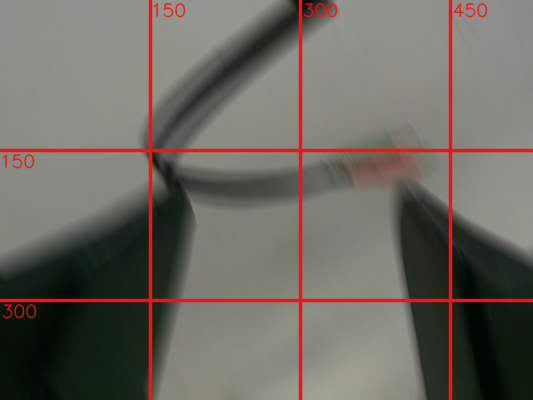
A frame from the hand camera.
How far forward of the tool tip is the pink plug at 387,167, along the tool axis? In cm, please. 13.8cm.
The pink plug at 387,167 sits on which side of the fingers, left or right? Right.
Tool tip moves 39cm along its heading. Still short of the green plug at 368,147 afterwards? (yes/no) No.
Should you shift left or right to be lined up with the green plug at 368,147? Right.
